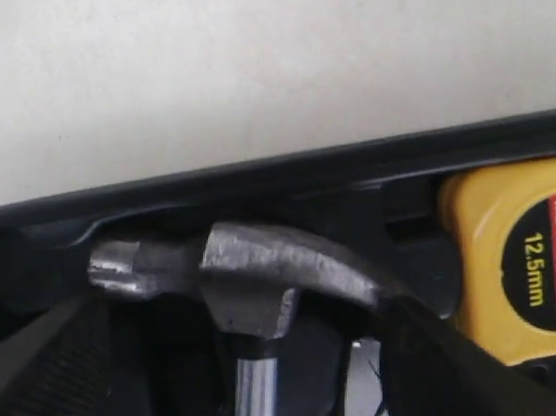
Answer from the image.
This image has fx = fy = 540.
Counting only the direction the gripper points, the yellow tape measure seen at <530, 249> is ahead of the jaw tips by 4cm.
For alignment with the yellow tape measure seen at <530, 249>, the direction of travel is right.
